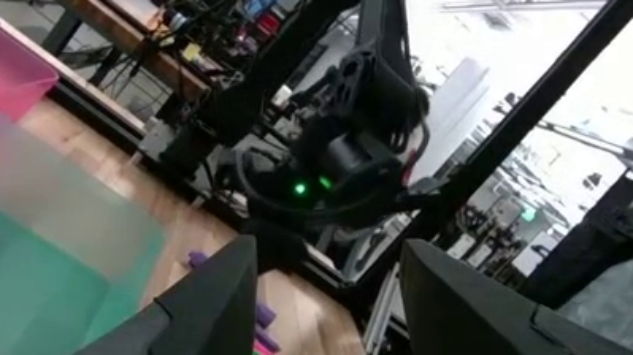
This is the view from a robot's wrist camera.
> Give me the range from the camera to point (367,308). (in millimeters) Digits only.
827
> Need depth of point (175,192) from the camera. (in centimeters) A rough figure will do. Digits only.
73
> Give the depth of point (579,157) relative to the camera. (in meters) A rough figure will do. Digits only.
4.67
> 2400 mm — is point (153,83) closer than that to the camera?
yes
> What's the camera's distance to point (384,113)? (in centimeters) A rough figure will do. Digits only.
49
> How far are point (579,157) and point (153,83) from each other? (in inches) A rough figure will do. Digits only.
161
